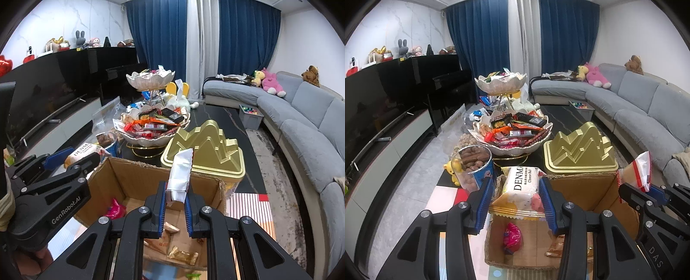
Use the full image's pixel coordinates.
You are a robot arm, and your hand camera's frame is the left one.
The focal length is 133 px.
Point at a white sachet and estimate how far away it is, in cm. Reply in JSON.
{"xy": [181, 175], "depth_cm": 9.8}
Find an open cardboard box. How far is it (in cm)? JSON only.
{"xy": [151, 172], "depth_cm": 23.9}
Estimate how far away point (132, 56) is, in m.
2.044
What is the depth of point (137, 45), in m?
1.967
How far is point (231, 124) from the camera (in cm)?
69.0
